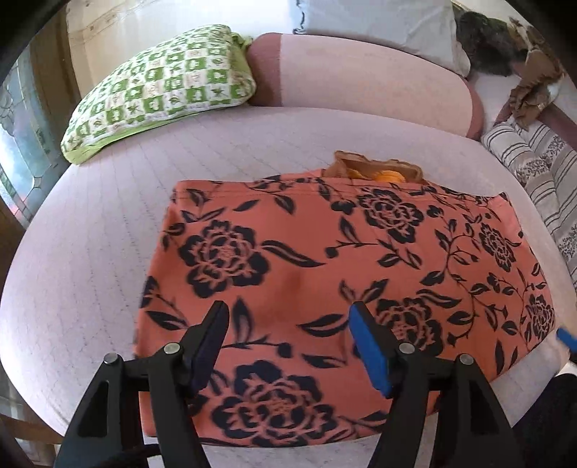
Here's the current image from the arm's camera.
Need depth of pixel (389, 402) from the camera. Answer in a sentence.
Answer:
Pixel (389, 402) sits about 11.0 centimeters away.
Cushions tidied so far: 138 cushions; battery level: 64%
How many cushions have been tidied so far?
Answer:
So far, 138 cushions have been tidied.
How far does pixel (452, 266) sit from pixel (283, 62)? Answer in a sentence.
Answer:
I get 58.5 centimeters.
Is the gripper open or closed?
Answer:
The gripper is open.
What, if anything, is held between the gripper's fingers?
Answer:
Nothing
If I drew a straight line from the green checked pillow at pixel (159, 89) to the pink bolster at pixel (359, 80), how long would it be? Tell me briefly.
Answer:
Roughly 49.3 centimeters in a straight line.
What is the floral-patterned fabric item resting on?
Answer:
The pale upholstered seat
